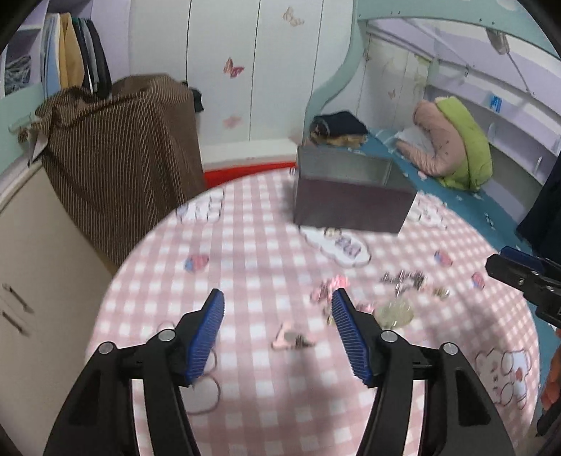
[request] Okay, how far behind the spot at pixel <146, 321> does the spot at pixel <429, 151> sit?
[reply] ~99.6 cm
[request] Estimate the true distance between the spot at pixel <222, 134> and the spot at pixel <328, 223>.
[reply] ~130.3 cm
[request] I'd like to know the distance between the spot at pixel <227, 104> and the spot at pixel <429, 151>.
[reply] ~132.4 cm
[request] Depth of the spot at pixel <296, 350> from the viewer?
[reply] ~15.6 cm
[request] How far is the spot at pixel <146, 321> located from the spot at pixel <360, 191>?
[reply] ~24.9 cm
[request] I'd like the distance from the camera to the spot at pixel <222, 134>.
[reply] ~133.3 cm
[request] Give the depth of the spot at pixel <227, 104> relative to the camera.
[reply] ~121.4 cm
